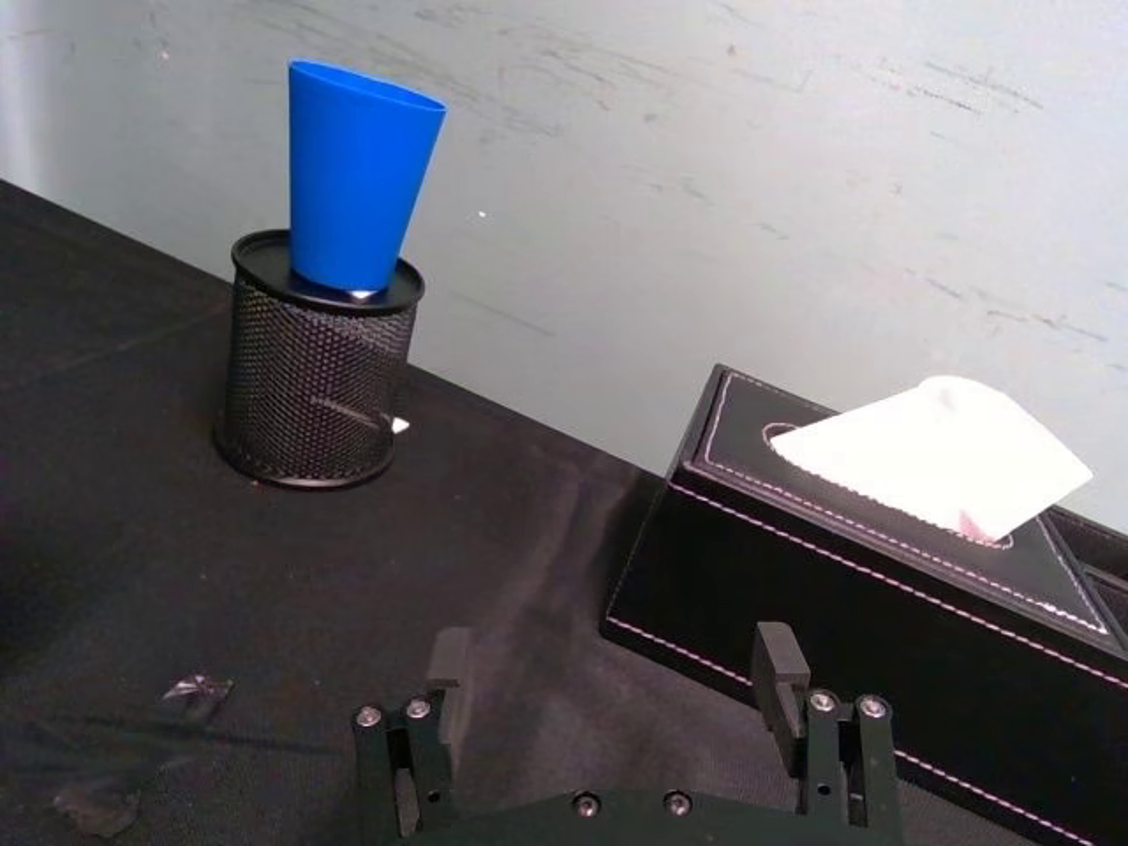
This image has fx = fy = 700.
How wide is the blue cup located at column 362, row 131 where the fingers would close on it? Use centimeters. 5.0
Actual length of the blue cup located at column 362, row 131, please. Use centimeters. 9.3
